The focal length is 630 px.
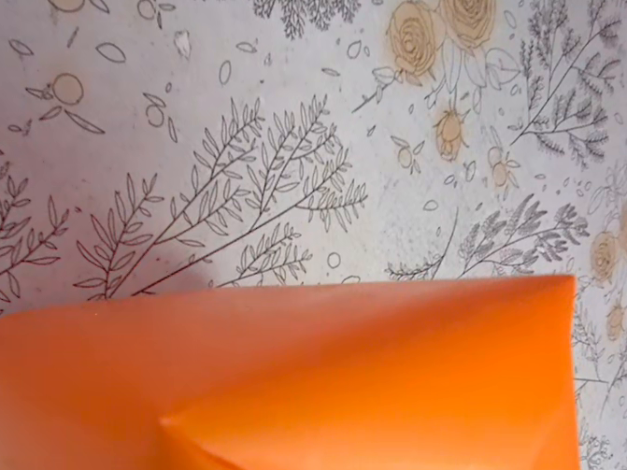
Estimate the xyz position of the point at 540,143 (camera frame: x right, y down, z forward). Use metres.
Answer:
(0.114, -0.039, 0.338)

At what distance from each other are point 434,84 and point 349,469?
23.4cm

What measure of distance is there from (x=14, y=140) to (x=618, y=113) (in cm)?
33.1

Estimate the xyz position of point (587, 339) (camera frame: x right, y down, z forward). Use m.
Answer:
(0.157, 0.059, 0.362)

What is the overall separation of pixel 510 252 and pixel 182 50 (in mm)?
185

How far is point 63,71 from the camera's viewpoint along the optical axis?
0.626 ft

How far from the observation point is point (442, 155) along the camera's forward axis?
29.1 cm

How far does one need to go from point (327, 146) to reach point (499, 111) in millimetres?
108

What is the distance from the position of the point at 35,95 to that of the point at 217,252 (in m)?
0.068

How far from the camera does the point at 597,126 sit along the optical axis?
0.372m

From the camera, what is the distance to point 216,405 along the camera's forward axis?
0.072 metres

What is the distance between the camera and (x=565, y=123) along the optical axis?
1.154 ft

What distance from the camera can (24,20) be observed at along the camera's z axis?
186mm

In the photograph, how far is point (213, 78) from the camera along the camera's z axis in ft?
0.726

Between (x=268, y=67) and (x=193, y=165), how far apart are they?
0.149 ft

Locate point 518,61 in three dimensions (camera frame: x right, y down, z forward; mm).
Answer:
(96, -72, 327)

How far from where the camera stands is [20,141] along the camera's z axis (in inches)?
7.13

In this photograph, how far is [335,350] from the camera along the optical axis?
0.087 m
